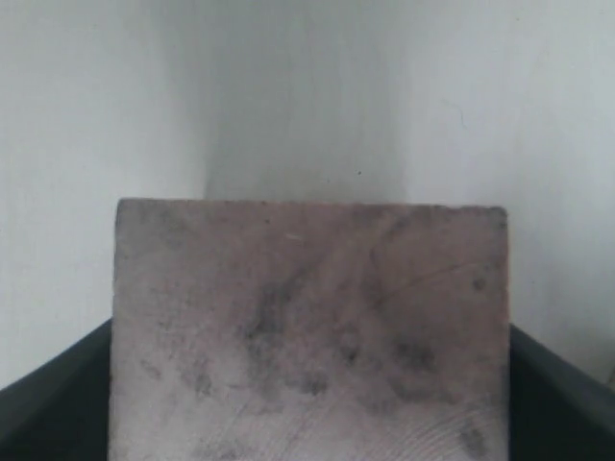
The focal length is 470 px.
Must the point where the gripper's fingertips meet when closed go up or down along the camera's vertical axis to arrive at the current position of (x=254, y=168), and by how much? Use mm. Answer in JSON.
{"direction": "up", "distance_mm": 49}

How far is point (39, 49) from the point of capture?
170 mm

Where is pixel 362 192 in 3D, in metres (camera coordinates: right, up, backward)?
(0.022, 0.008, -0.182)

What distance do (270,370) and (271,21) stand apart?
0.466 feet

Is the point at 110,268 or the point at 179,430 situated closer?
the point at 179,430

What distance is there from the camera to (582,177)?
19.2cm

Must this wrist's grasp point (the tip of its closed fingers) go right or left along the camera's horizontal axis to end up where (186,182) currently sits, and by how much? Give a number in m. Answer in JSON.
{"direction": "left", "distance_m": 0.044}

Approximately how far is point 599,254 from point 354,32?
0.434ft

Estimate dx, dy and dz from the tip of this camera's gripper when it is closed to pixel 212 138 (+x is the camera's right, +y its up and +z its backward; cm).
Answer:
(-3.4, 6.0, -5.6)

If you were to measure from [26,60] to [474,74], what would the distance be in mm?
166

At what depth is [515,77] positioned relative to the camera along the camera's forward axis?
0.19m

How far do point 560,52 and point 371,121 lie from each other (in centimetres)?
8.3

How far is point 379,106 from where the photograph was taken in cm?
18.3

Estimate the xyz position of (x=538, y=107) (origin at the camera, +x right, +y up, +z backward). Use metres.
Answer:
(0.093, 0.042, -0.191)

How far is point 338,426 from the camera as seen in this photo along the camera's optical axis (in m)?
0.07

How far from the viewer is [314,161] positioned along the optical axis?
18.0 cm

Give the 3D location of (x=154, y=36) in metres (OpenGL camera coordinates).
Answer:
(-0.055, 0.065, -0.174)

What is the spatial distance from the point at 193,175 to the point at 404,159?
8.0 centimetres

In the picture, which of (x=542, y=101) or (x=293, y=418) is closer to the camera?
(x=293, y=418)

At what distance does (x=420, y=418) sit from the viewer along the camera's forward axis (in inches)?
2.94

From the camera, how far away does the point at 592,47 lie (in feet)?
0.64

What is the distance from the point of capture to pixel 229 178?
177mm

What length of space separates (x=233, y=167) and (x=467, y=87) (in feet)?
0.32

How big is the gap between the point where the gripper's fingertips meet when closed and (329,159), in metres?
0.08

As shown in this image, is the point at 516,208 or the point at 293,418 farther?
the point at 516,208
